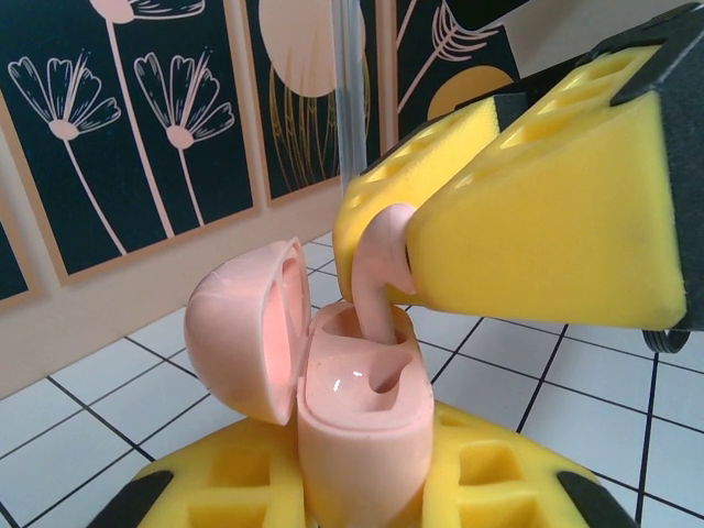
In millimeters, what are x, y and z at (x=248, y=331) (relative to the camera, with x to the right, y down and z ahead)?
(-14, 9, 60)

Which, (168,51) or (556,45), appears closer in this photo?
(556,45)

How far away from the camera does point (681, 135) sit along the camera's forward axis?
60 mm

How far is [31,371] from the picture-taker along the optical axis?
1.679 ft

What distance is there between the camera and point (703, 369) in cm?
47.5

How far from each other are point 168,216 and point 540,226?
0.63 metres

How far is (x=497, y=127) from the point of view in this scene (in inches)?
4.34

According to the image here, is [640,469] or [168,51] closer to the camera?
[640,469]

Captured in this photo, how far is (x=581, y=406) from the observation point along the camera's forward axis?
0.43m

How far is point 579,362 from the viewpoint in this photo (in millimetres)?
498

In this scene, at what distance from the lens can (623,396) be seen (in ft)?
1.46

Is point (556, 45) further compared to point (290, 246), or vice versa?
point (556, 45)

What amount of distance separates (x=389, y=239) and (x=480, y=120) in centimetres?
5.4

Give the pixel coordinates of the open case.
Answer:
(355, 413)

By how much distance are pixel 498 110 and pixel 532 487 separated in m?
0.09

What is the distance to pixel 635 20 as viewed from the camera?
0.12 metres

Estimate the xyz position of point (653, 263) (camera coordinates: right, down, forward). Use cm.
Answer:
(4.3, 0.0, 6.0)

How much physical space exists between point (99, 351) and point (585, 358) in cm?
60.9
